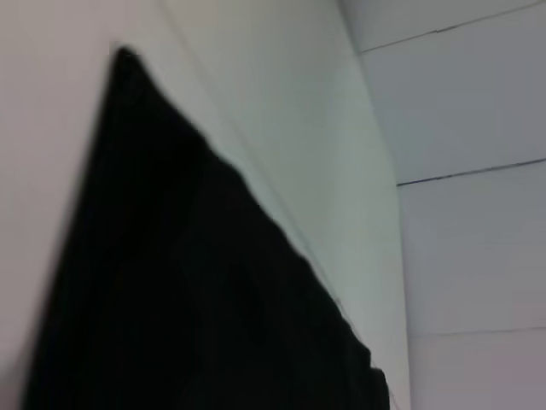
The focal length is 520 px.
<question>How far from the camera would you say point [221, 20] is? Roughly is fine.</question>
<answer>~0.42m</answer>
<question>How far from the camera would you say the shirt @ [188, 299] is? Roughly is fine.</question>
<answer>~0.29m</answer>
<question>How far from the camera would you say point [385, 84] is? Roughly is fine.</question>
<answer>~1.06m</answer>
<question>How far from the camera would you say point [340, 38] is? Roughly is fine.</question>
<answer>~0.89m</answer>
<question>How far from the camera would you say point [464, 90] is? Roughly is fine.</question>
<answer>~1.05m</answer>
<question>How far from the camera would you say point [140, 79] is? Roughly is fine.</question>
<answer>~0.28m</answer>
<question>If you stretched a string from the shirt @ [188, 299] straight to point [467, 220], how long would it be? Roughly is fine.</question>
<answer>~0.98m</answer>
